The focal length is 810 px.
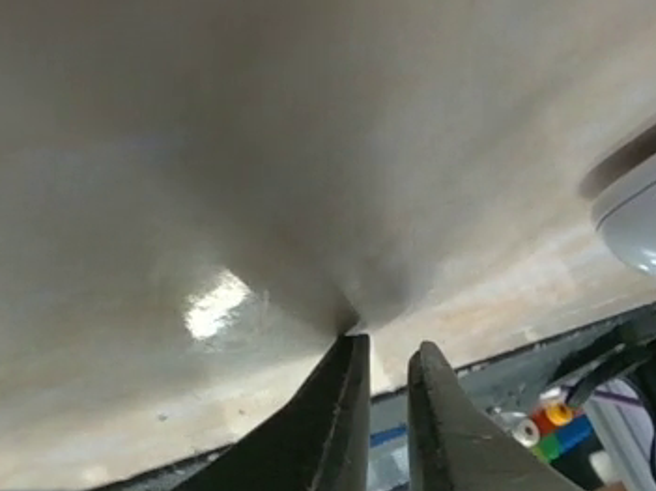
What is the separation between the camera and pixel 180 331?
0.110 metres

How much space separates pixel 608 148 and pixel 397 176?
43 millimetres

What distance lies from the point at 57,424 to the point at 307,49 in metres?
0.087

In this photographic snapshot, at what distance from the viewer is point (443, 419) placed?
0.101 metres

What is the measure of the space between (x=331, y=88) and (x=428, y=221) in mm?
49

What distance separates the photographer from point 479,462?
87mm

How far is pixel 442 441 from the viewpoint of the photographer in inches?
3.68

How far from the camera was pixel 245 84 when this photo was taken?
6.2 centimetres

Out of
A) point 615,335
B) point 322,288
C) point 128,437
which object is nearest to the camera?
point 322,288

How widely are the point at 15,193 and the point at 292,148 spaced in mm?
24

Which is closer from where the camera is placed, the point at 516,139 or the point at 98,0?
the point at 98,0

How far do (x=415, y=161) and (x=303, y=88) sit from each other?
0.090 feet

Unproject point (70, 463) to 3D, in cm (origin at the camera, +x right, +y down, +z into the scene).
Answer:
(-4.9, 4.2, 15.6)

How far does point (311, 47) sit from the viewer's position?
0.200 feet

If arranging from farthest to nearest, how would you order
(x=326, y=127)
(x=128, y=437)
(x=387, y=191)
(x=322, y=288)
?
(x=128, y=437), (x=322, y=288), (x=387, y=191), (x=326, y=127)

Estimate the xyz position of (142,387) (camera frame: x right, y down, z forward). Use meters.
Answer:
(-0.029, 0.022, 0.128)

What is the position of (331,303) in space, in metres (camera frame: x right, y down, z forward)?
(0.001, 0.009, 0.132)

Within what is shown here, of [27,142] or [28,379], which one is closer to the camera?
[27,142]

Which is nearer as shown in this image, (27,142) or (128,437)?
(27,142)

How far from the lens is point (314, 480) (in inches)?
3.26

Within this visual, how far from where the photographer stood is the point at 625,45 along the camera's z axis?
8.5cm

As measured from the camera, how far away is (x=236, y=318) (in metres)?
0.116
